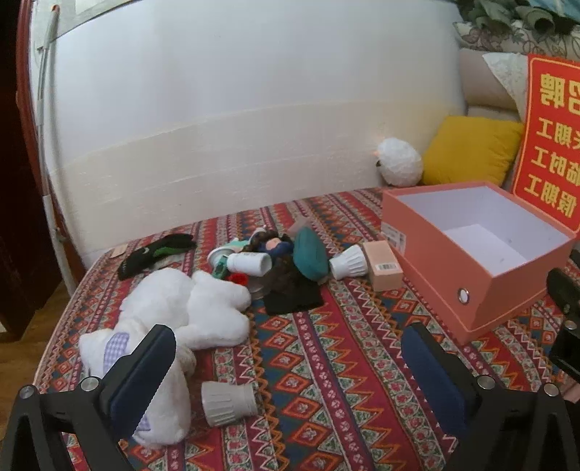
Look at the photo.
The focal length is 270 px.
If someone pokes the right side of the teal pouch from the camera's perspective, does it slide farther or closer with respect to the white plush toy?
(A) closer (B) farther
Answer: (A) closer
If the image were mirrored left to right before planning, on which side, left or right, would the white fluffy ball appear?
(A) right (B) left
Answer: (B) left
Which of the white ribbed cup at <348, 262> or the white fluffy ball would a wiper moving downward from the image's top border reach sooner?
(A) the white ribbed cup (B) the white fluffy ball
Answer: (B) the white fluffy ball
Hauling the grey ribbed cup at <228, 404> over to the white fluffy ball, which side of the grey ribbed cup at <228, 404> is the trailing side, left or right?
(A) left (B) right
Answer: (A) left
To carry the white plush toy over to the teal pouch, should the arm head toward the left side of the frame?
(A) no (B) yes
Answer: (A) no
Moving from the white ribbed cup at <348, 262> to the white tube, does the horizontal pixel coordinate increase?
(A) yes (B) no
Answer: (B) no
